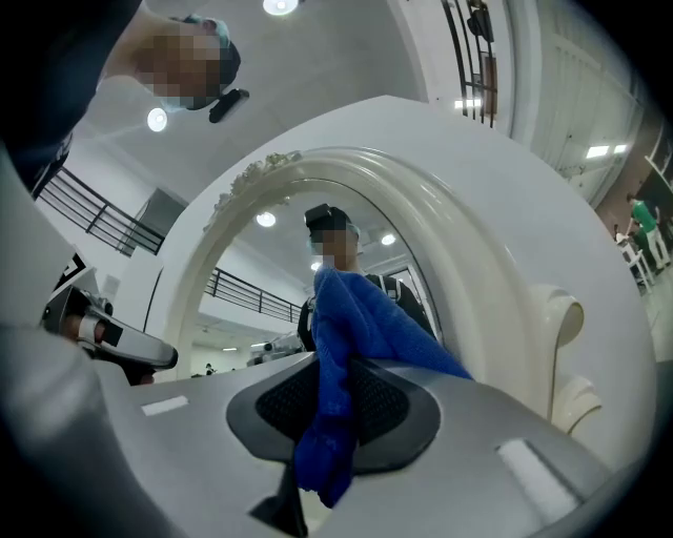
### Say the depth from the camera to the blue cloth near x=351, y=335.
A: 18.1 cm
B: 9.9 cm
B

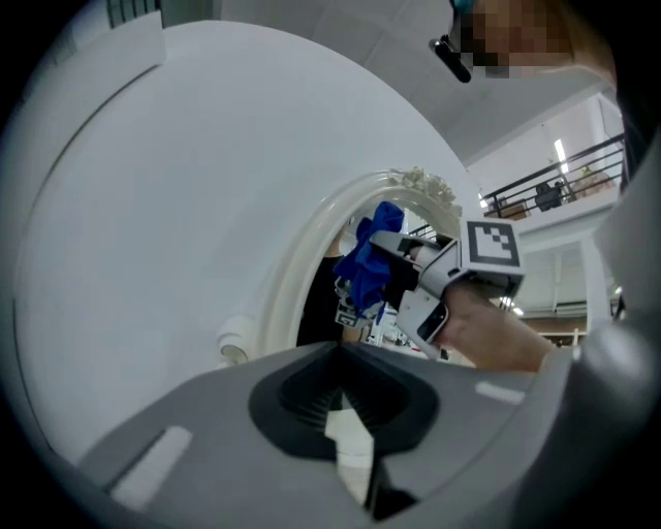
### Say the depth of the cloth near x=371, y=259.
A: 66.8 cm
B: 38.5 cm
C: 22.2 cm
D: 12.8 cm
C

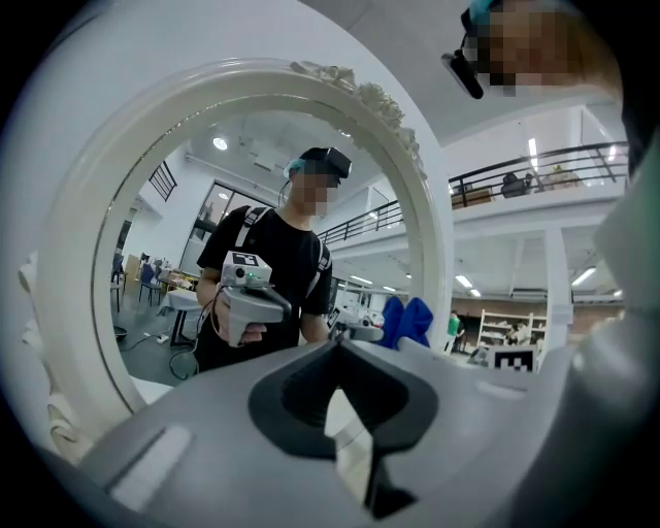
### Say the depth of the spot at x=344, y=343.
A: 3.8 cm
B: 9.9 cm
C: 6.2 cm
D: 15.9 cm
B

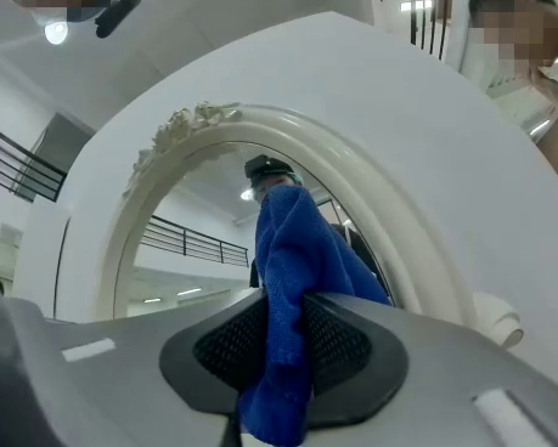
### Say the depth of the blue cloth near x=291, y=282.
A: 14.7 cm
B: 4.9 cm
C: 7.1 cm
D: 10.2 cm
D

